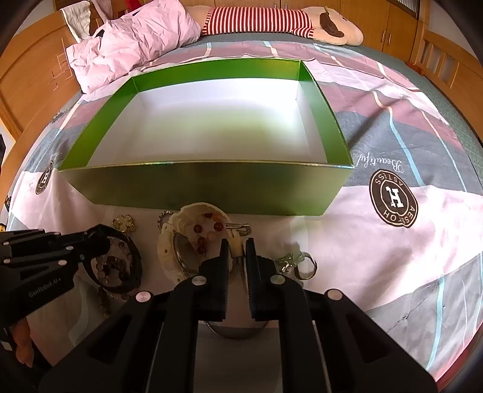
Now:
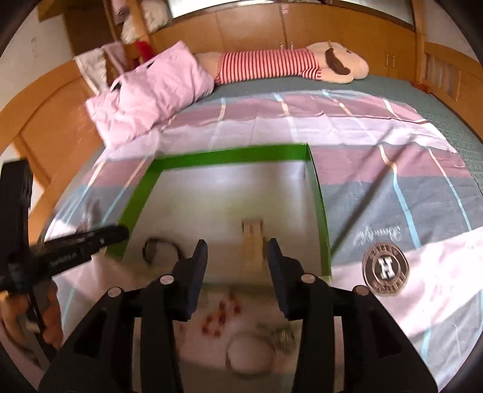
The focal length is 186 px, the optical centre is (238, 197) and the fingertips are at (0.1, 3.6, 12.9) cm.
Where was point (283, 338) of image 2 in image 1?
[284, 266]
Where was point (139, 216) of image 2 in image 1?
[104, 135]
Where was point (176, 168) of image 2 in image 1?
[154, 89]
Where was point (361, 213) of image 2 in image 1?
[360, 137]
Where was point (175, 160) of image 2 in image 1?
[154, 77]
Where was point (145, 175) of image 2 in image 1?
[116, 93]
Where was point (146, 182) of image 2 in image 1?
[116, 100]
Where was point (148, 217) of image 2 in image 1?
[116, 142]
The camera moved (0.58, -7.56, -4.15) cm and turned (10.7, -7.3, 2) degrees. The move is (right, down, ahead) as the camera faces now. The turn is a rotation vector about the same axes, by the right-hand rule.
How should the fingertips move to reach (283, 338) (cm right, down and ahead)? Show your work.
Same point in image 1: (284, 266)
Lens distortion: too large to triangulate
Depth by eye ≈ 16.4 cm
Right of the camera ≈ 5.2 cm
Down from the camera ≈ 16.3 cm
From the fingertips = (right, down, depth) − fingertips = (5.2, 16.3, 16.4) − (0.1, 3.6, 12.9) = (5.1, 12.7, 3.5) cm
If I closed now, would that point be between the fingertips? no
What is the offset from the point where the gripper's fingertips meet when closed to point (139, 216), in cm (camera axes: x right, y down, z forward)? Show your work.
Same point in image 1: (104, 135)
Lens distortion: too large to triangulate
Depth by eye ≈ 28.1 cm
Right of the camera ≈ -16.7 cm
Down from the camera ≈ 3.3 cm
From the fingertips = (right, down, depth) − fingertips = (-16.7, 3.3, 28.1) − (0.1, 3.6, 12.9) = (-16.8, -0.3, 15.2) cm
If I closed now, would that point be between the fingertips? no
